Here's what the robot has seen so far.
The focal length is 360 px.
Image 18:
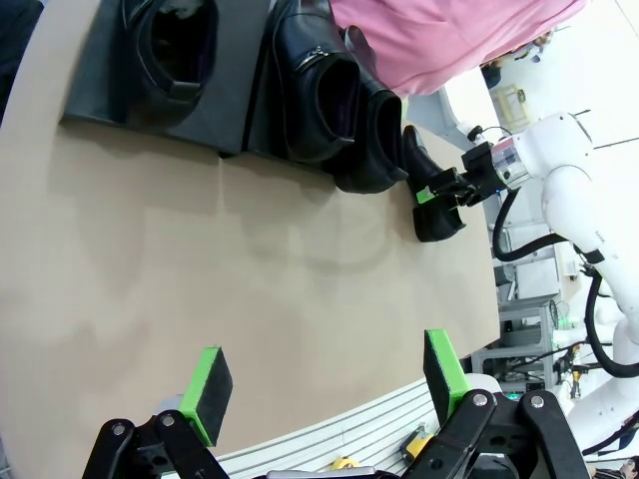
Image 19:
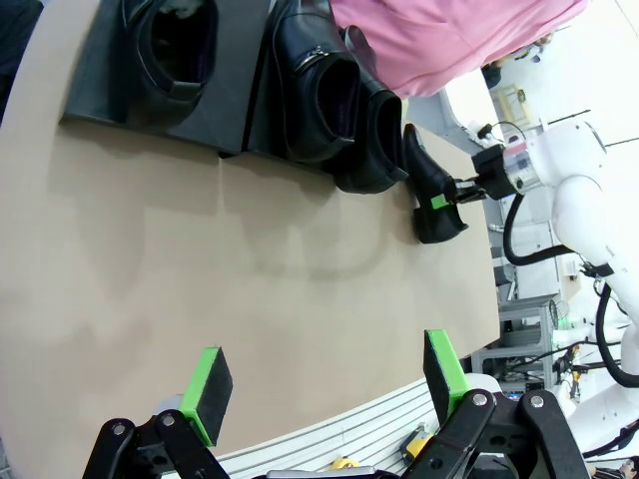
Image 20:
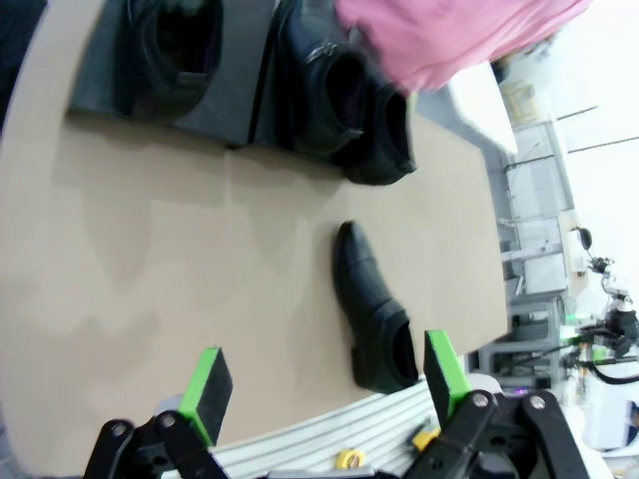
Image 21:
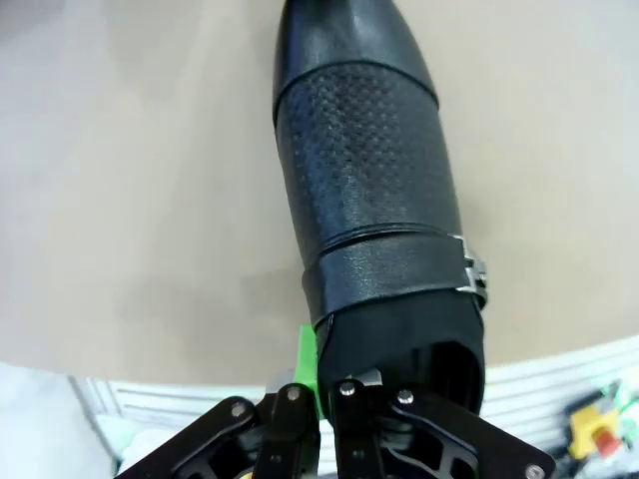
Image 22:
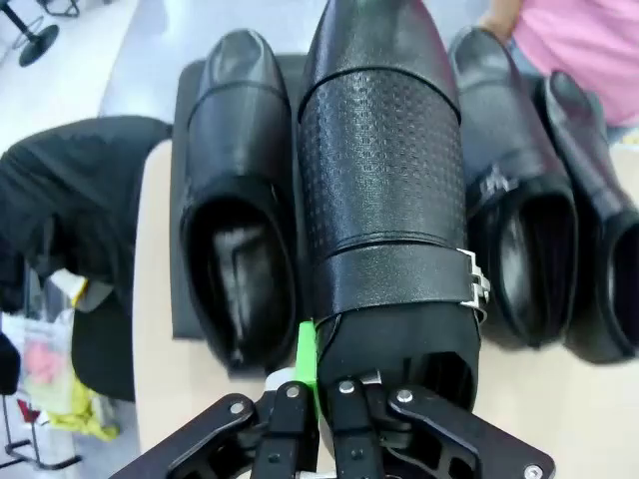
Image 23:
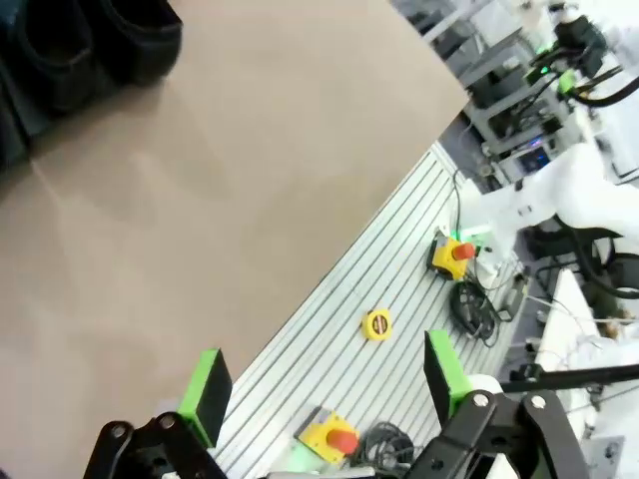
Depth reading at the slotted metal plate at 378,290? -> about 73.9 centimetres
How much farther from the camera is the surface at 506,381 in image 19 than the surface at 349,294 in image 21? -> 250.7 centimetres
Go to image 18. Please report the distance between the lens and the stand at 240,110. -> about 40.5 centimetres
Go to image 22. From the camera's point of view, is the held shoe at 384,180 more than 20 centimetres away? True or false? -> false
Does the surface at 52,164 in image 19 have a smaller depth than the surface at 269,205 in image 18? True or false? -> true
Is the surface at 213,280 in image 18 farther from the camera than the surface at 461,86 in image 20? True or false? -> false
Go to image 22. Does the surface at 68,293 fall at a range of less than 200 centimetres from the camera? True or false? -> true
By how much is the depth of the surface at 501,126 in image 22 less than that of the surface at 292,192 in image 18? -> 31.2 centimetres
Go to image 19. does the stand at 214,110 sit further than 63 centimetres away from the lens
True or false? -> false
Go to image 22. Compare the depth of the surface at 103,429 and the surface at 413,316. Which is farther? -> the surface at 103,429
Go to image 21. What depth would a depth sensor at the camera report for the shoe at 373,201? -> about 12.3 centimetres
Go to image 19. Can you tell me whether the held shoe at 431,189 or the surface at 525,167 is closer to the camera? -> the surface at 525,167
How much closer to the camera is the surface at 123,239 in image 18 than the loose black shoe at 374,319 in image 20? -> 14.2 centimetres
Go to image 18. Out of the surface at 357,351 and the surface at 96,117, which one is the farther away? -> the surface at 357,351
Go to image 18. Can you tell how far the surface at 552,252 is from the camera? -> about 227.1 centimetres
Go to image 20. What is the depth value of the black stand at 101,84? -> about 29.0 centimetres
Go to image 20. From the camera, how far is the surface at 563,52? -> about 320.7 centimetres
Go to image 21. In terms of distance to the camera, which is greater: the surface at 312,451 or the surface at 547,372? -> the surface at 547,372
